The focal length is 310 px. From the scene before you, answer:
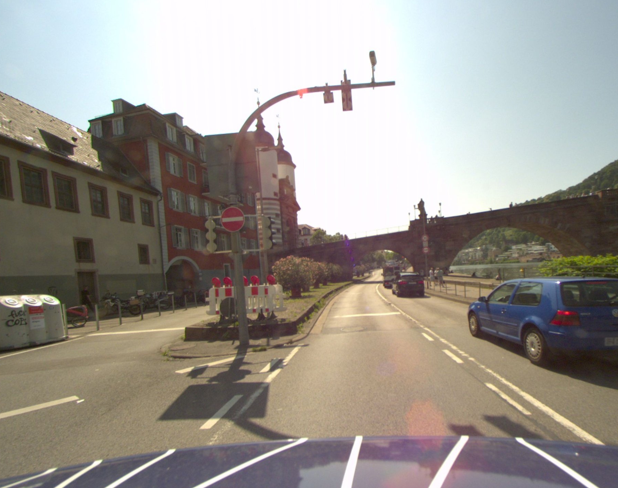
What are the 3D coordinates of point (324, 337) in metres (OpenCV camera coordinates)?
(0.53, 2.75, 8.93)

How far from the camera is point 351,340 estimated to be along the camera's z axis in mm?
8340

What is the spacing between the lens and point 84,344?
11.0 metres

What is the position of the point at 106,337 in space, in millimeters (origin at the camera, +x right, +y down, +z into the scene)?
(-6964, 3405, 12088)

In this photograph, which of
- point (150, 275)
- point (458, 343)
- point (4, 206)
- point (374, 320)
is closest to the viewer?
point (458, 343)

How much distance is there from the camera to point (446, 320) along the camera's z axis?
10.6 metres

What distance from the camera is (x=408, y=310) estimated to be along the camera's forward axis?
565 inches

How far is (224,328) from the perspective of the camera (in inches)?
361

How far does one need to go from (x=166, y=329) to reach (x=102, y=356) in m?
4.54

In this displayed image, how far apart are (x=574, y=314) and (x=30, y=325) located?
13511mm

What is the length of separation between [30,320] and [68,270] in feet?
45.6

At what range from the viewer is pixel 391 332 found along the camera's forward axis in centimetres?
910

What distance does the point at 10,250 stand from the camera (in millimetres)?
19679

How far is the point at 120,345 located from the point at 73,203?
57.3 feet

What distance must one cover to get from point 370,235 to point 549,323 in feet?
159

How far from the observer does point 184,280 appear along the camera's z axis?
113 ft

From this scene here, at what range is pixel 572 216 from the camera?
139ft

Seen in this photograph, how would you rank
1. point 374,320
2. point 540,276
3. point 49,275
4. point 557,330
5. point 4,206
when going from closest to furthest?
point 557,330, point 374,320, point 540,276, point 4,206, point 49,275

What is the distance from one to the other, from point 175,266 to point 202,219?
6.19 m

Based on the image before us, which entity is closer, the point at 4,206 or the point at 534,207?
the point at 4,206

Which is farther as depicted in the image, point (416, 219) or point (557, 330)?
point (416, 219)

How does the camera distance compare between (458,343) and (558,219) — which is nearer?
(458,343)

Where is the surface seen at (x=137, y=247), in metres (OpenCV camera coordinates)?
(-13.67, 0.52, 28.70)
